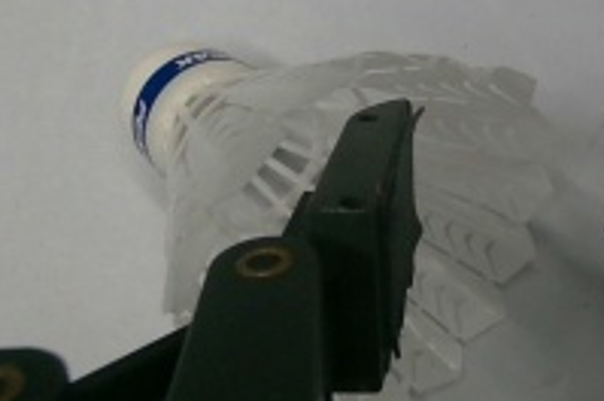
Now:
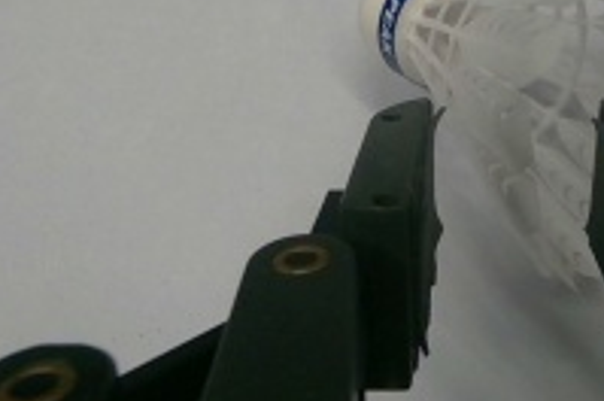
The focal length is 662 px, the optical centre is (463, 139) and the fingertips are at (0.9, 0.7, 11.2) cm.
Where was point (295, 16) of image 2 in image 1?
[84, 92]
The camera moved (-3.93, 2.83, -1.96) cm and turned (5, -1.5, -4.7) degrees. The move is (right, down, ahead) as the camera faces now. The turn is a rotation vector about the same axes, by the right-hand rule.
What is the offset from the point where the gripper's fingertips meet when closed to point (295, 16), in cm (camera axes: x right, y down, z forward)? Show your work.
Same point in image 1: (84, 92)
Lens distortion: small
Corrected for the turn = (84, 92) rotated by (-5, 1.5, 4.7) degrees = (111, 120)
Parallax in x = 111 − 295 = -184 px
Pixels from centre = 111 − 463 = -352 px
Depth = (focal length × move right − pixels from centre × move ahead) / parallax = (662 × (-3.93) − (-352) × (-1.96)) / (-184) = (-2601.66 − 689.92) / (-184) = -3291.58 / (-184) = 17.9 cm
Right of the camera = (x − centre x) × depth / focal length = (295 − 463) × 17.9 / 662 = -4.5 cm
Down from the camera = (y − centre y) × depth / focal length = (16 − 139) × 17.9 / 662 = -3.3 cm
From the fingertips = (right, down, depth) − fingertips = (-4.5, -3.3, 17.9) − (0.9, 0.7, 11.2) = (-5.4, -4.0, 6.7) cm
Between the fingers? no
